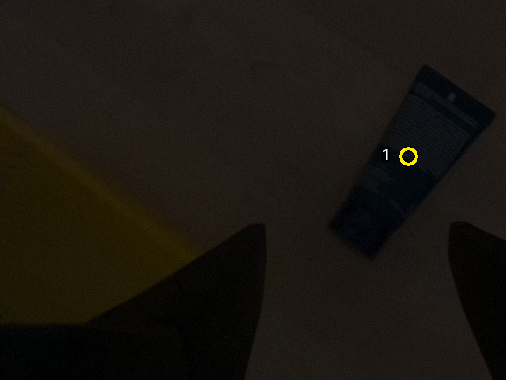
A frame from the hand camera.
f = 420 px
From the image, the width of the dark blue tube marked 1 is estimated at 35 mm.
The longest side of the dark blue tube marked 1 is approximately 97 mm.
